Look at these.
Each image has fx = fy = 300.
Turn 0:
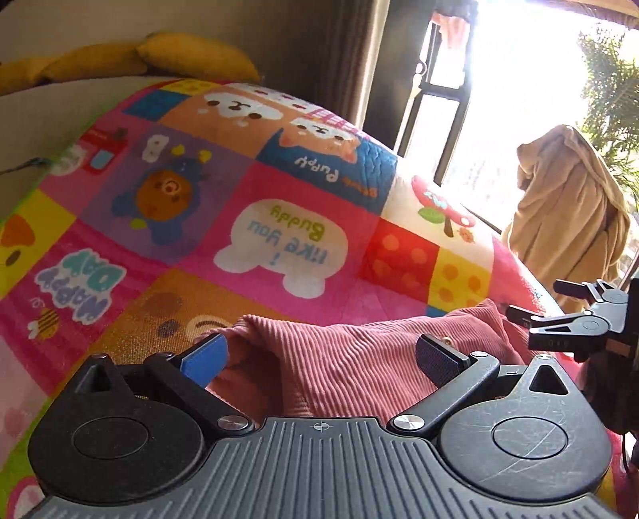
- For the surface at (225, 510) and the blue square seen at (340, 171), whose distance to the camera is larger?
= blue square seen at (340, 171)
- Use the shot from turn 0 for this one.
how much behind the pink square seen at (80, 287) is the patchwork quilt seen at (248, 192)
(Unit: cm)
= 12.4
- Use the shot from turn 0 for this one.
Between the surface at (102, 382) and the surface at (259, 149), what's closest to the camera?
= surface at (102, 382)
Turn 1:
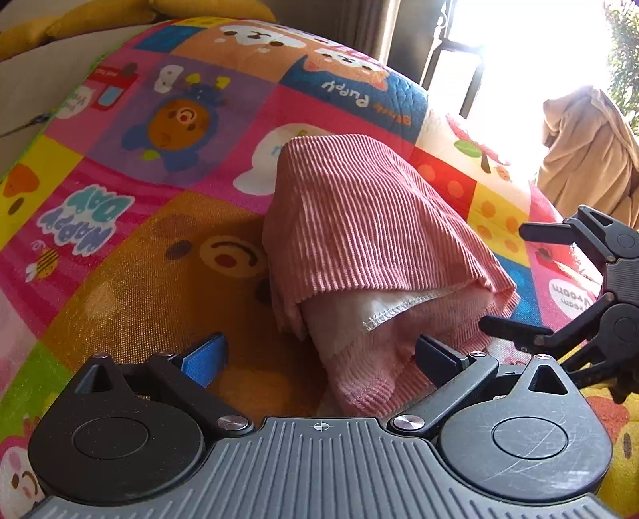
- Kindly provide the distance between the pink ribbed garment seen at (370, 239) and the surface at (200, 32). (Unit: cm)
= 47.1
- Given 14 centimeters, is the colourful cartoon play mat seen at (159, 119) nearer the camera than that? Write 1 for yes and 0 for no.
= 0
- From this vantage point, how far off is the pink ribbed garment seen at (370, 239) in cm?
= 16.8
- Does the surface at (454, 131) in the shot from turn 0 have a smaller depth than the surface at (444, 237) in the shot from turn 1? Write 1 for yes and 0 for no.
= 0
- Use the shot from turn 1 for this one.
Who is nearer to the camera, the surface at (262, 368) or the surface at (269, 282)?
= surface at (262, 368)
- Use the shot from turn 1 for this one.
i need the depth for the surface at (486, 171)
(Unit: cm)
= 34.6
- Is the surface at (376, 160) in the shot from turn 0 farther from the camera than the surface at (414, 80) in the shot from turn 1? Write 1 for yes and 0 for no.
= 0
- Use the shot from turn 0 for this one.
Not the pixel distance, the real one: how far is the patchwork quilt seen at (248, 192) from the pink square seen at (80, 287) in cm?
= 24.9
